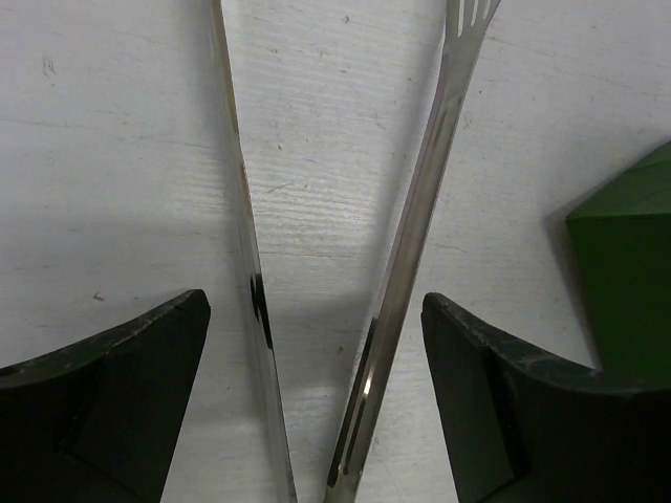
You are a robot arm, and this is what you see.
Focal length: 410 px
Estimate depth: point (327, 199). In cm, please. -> 17 cm.
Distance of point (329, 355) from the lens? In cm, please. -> 17 cm.
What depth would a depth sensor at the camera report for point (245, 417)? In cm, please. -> 16 cm.
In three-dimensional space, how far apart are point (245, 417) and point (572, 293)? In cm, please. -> 17 cm.
